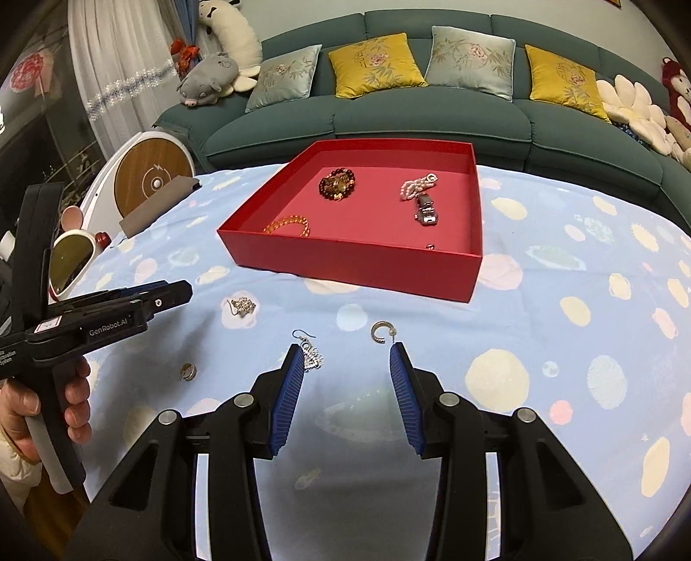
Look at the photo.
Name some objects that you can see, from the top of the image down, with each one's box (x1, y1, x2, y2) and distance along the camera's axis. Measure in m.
1. yellow pillow: [329, 33, 427, 98], 0.946 m
2. light blue pillow: [245, 44, 322, 112], 1.058 m
3. gray plush toy: [177, 53, 260, 107], 0.958 m
4. red box: [218, 139, 482, 302], 0.271 m
5. gold ring: [319, 168, 355, 201], 0.340 m
6. gold ring: [263, 215, 310, 237], 0.315 m
7. silver dangle earring: [292, 329, 324, 372], 0.189 m
8. gold ring: [180, 363, 197, 381], 0.195 m

